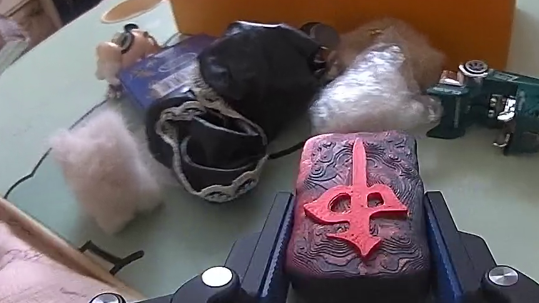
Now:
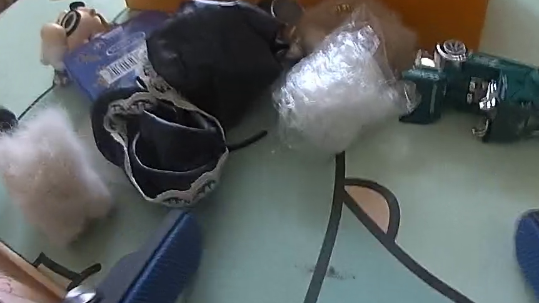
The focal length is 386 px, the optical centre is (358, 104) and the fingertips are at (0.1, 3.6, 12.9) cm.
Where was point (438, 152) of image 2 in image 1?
[462, 164]
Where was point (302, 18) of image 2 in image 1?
[340, 43]
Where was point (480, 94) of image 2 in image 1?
[500, 108]
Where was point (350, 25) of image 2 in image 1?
[379, 45]
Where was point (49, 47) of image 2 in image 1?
[105, 63]
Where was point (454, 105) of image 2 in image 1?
[478, 120]
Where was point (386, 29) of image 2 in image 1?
[413, 49]
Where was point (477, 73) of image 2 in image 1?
[498, 89]
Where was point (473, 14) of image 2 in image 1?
[499, 36]
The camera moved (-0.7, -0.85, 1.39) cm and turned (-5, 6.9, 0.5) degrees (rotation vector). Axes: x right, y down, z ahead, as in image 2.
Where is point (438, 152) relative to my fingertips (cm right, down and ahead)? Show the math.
Match in image 1: (462, 164)
Lens distortion: small
With the camera's turn undone = (462, 164) rotated by (5, -6.9, -0.5) degrees = (413, 128)
Disparity in x = 413 − 438 = -25 px
Pixels from centre = 413 − 358 = 55 px
Depth = (focal length × move right − pixels from centre × move ahead) / disparity = (386 × (-0.7) − 55 × 1.39) / (-25) = (-270.2 − 76.45) / (-25) = -346.65 / (-25) = 13.9 cm
Right of the camera = (x − centre x) × depth / focal length = (438 − 358) × 13.9 / 386 = 2.9 cm
Down from the camera = (y − centre y) × depth / focal length = (152 − 104) × 13.9 / 386 = 1.7 cm
Offset = (right, down, depth) − fingertips = (2.9, 1.7, 13.9) − (0.1, 3.6, 12.9) = (2.8, -1.9, 1.0) cm
Is that point where the fingertips would close? maybe
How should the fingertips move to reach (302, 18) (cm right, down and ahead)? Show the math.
Match in image 1: (340, 43)
Lens distortion: too large to triangulate
Depth ≈ 16.9 cm
Right of the camera = (x − centre x) × depth / focal length = (302 − 358) × 16.9 / 386 = -2.5 cm
Down from the camera = (y − centre y) × depth / focal length = (18 − 104) × 16.9 / 386 = -3.8 cm
Offset = (right, down, depth) − fingertips = (-2.5, -3.8, 16.9) − (0.1, 3.6, 12.9) = (-2.6, -7.4, 4.0) cm
Is that point where the fingertips would close? no
